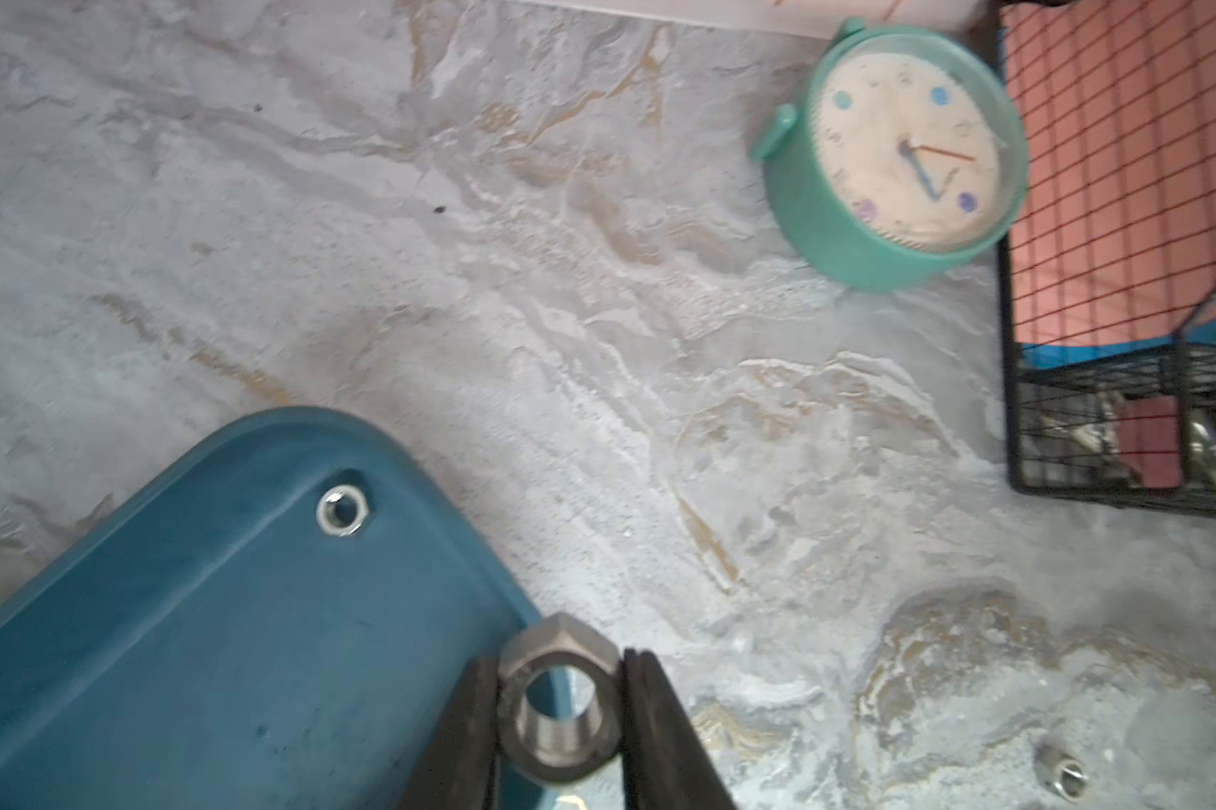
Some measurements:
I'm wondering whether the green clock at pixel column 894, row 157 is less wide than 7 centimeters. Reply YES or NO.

NO

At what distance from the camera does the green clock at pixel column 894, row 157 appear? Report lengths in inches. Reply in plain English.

The distance from the camera to the green clock at pixel column 894, row 157 is 9.6 inches.

